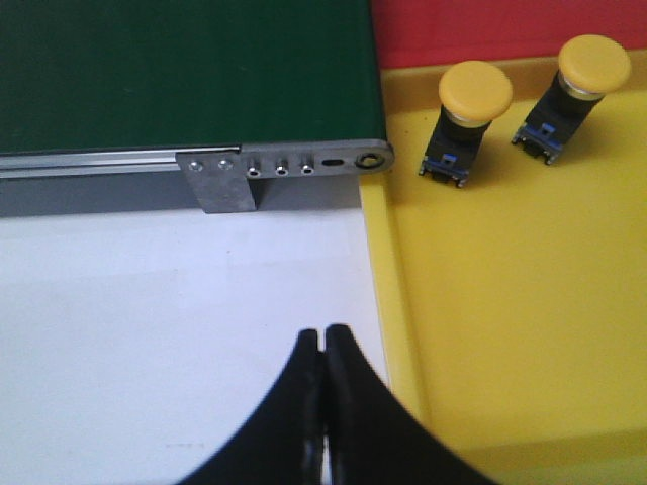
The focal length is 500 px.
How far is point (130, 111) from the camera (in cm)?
26.7
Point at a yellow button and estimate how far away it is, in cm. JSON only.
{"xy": [593, 63], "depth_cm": 26.8}
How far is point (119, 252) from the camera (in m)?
0.312
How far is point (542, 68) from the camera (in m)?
0.332
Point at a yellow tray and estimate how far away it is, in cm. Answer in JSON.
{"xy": [511, 275], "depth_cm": 30.1}
